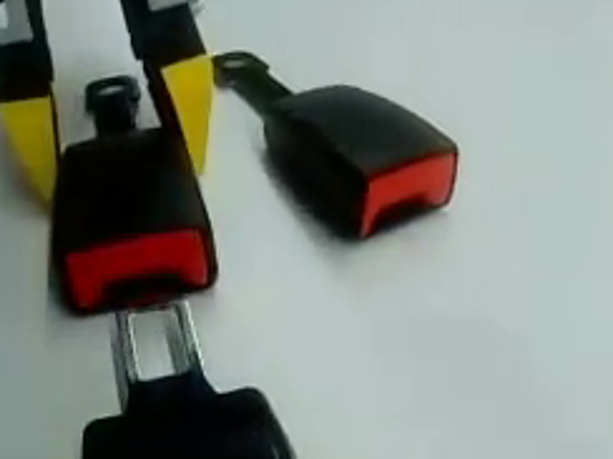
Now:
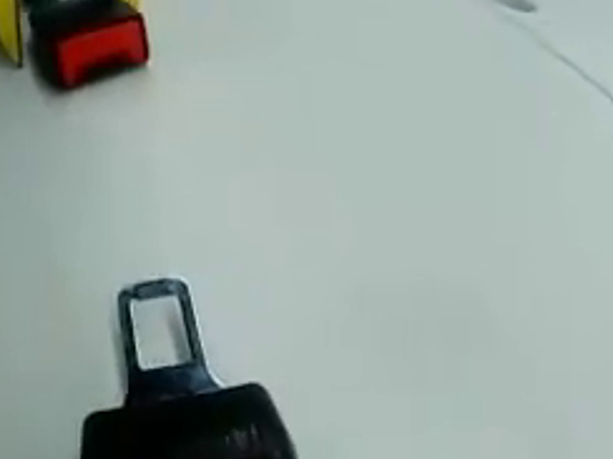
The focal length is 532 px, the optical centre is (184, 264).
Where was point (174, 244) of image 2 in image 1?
out of view
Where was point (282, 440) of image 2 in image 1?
on the gripper
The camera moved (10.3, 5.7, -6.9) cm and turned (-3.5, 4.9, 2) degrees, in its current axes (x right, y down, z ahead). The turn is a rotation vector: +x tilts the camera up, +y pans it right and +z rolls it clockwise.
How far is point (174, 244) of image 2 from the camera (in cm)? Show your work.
In image 1: out of view, so can't triangulate
Estimated depth ≈ 19.8 cm
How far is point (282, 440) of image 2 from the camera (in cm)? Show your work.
In image 1: it moves with the camera, so can't triangulate
Estimated depth ≈ 11.3 cm
